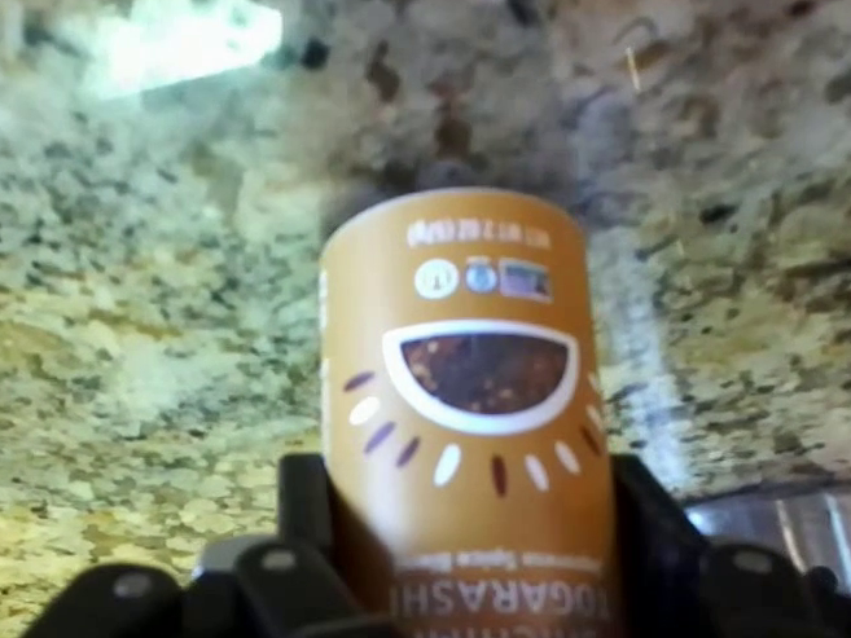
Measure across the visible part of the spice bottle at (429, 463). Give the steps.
True span ≈ 4.4 cm
Endpoints: (329, 474), (605, 445)
Span in the image = √((605 − 329)² + (474 − 445)²) = 278 px
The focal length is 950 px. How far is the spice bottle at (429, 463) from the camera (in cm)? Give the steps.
Depth = focal length × true span ÷ span in the image = 950 × 4.4 ÷ 278 = 15.0 cm
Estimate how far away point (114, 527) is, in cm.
31.4
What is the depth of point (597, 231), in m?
0.184
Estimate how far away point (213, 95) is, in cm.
15.3
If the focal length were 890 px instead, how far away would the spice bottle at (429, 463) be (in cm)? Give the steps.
Depth = focal length × true span ÷ span in the image = 890 × 4.4 ÷ 278 = 14.1 cm
